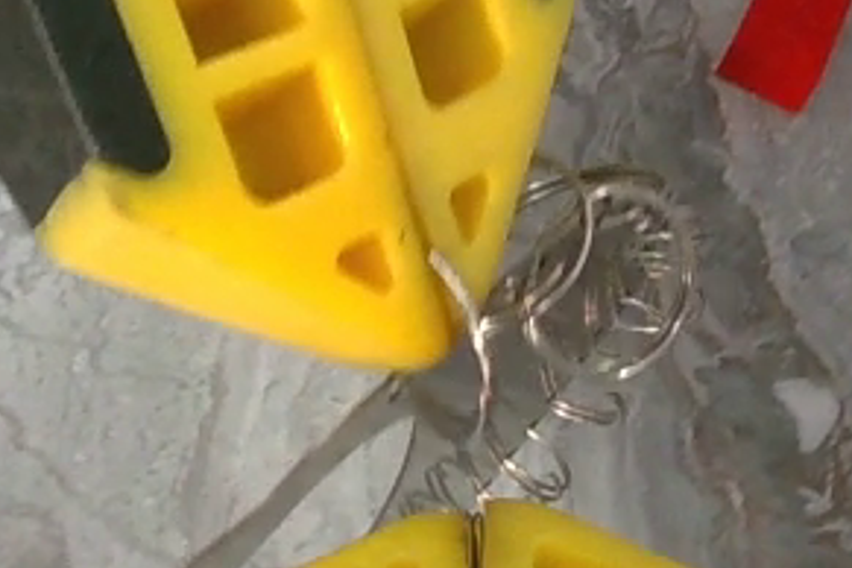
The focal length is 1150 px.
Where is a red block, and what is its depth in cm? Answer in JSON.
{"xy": [780, 54], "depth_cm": 38.2}
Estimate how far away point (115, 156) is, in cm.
8.6
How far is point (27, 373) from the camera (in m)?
0.300
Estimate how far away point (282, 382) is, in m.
0.310
